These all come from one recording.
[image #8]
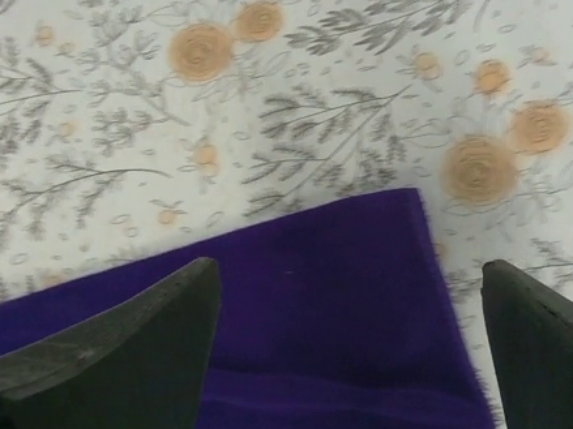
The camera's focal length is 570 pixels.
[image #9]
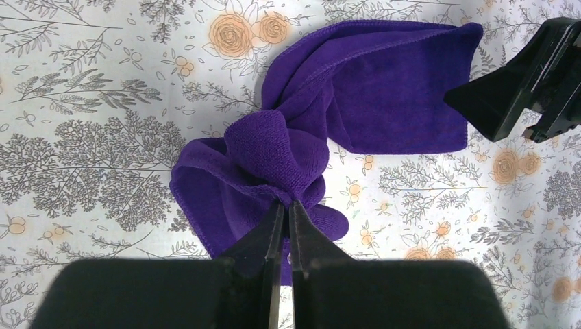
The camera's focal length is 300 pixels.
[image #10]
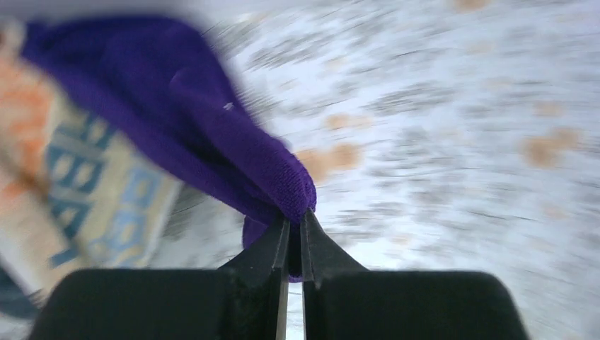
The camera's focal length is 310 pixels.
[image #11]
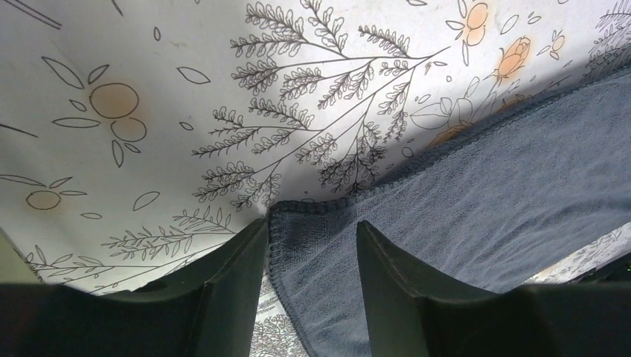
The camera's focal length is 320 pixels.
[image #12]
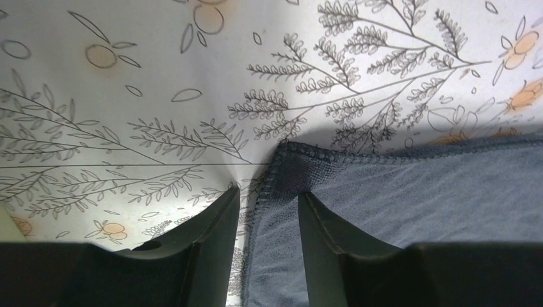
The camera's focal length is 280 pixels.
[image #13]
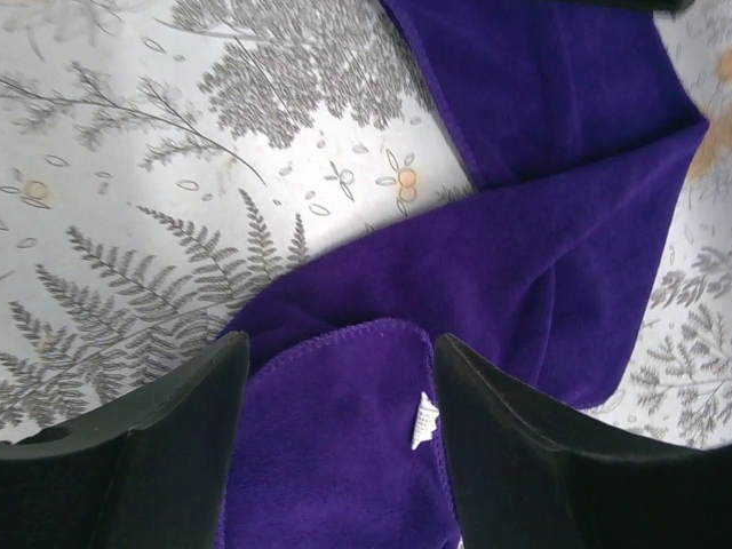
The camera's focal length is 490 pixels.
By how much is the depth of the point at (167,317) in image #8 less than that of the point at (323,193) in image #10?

0.198m

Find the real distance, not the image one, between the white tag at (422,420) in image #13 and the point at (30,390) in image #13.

0.174m

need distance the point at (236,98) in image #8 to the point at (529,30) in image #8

0.173m

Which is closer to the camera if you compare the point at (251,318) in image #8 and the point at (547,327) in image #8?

the point at (547,327) in image #8

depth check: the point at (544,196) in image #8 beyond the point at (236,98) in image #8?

no

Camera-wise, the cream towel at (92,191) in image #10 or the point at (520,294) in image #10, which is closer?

the cream towel at (92,191) in image #10

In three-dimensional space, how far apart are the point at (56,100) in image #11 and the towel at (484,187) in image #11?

0.222m

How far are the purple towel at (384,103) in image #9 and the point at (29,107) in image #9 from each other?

0.321m

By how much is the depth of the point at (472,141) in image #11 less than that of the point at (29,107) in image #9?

0.062m

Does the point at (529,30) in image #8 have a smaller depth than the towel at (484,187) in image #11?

no

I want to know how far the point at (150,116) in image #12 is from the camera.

0.108m

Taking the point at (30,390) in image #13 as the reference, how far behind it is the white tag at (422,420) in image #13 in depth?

0.048m

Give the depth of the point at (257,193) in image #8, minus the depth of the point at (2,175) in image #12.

0.216m

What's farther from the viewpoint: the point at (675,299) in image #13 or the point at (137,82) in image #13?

the point at (675,299) in image #13

